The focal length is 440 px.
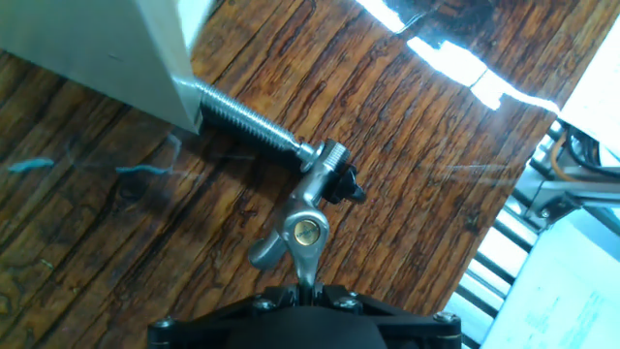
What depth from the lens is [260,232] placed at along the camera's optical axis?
0.409 m

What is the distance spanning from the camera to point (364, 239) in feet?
1.417

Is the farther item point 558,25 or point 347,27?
point 558,25

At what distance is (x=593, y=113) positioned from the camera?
1.583ft

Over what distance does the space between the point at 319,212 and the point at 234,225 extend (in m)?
0.213

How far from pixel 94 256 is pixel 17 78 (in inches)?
6.35

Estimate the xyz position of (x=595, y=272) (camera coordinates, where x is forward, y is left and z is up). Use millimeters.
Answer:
(488, -314, -114)

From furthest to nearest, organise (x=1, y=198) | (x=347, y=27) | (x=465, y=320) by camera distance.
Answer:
(x=465, y=320) > (x=347, y=27) > (x=1, y=198)

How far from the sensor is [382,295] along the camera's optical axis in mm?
436

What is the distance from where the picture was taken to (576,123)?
0.479 m

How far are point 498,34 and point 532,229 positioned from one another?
0.210 meters

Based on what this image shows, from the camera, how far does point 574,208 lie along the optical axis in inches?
17.63

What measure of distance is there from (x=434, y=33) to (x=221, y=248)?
0.298 metres

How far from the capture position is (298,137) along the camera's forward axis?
16.39 inches

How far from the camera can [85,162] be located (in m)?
0.376

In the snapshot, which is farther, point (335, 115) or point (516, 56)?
point (516, 56)

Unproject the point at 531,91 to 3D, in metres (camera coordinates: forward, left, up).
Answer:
(0.469, -0.233, 0.084)

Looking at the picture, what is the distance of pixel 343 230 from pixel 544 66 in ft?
0.922

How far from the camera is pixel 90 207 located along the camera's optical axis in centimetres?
37.8

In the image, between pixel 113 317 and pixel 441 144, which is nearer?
pixel 113 317

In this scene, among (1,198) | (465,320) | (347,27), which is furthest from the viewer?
(465,320)

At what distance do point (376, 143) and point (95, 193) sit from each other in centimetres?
26.0

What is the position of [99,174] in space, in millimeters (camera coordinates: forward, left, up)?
(379, 184, -4)
